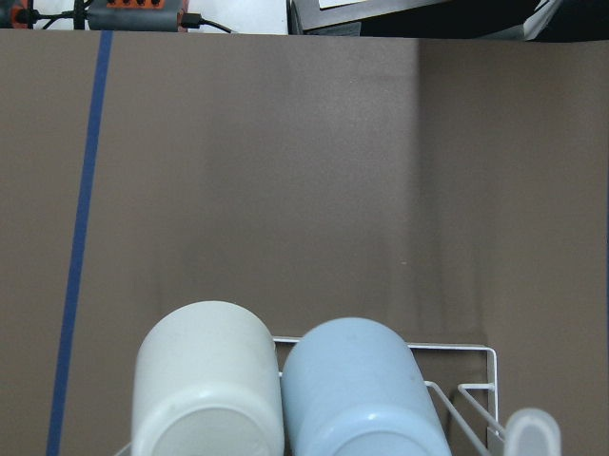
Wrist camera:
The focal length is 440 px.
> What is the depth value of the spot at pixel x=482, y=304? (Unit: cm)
Estimated at 32.0 centimetres.
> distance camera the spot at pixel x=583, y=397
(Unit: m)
Approximately 0.309 metres.
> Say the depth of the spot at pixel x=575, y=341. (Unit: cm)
It's about 31.4 centimetres away.
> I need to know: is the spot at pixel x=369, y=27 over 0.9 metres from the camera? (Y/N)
N
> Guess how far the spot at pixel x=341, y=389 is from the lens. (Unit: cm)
I'd say 17.6 centimetres.
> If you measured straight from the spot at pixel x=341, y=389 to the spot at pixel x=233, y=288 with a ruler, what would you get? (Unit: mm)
Around 170 millimetres.
